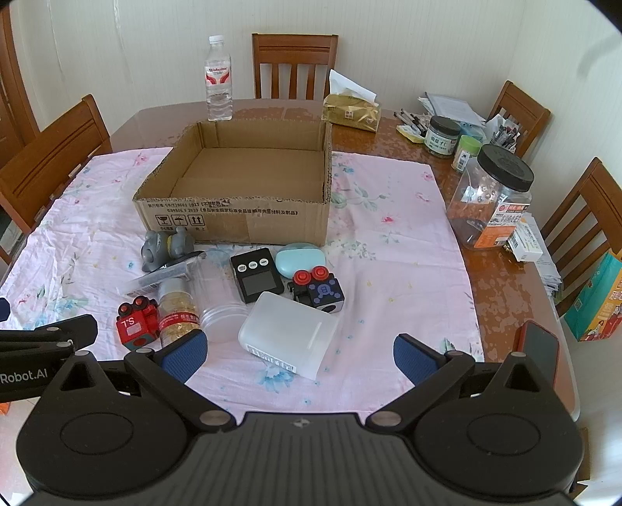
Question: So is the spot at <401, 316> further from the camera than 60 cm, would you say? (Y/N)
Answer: N

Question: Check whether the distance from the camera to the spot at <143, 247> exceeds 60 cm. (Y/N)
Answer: N

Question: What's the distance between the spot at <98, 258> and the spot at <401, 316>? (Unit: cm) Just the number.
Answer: 42.1

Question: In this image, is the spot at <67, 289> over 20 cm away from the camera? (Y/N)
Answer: Y

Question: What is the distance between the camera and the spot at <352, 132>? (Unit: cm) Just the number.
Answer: 59.2

